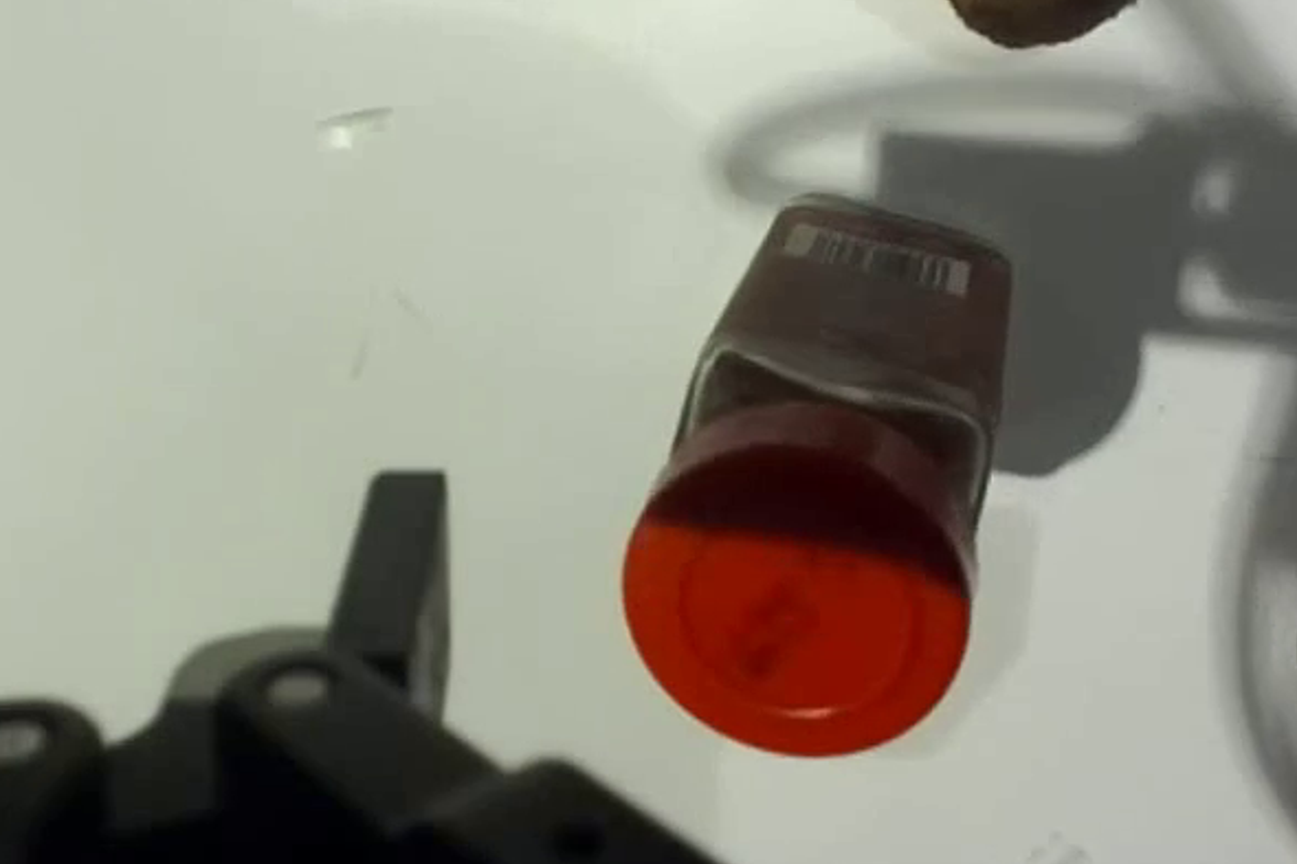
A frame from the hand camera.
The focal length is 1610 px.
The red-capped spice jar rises 11.0 cm from the table.
